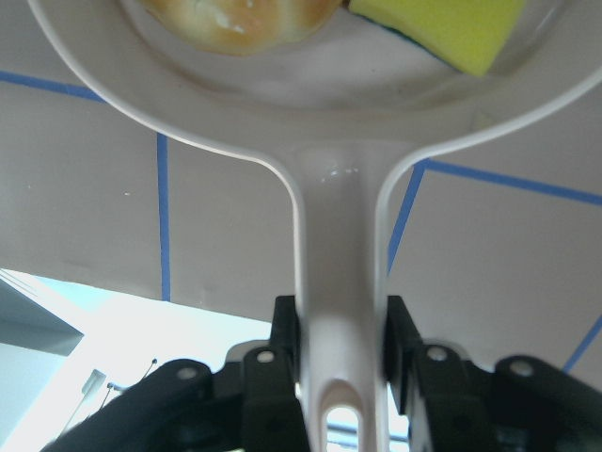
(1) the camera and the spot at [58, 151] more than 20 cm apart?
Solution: yes
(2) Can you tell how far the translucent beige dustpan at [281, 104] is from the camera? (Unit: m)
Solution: 0.186 m
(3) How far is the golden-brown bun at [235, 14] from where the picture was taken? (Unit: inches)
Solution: 6.5 in
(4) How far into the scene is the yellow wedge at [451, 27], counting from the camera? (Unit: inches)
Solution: 6.6 in
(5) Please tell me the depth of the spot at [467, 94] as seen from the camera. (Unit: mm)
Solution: 173 mm
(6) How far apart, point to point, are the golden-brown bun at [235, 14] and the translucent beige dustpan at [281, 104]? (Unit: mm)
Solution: 38 mm
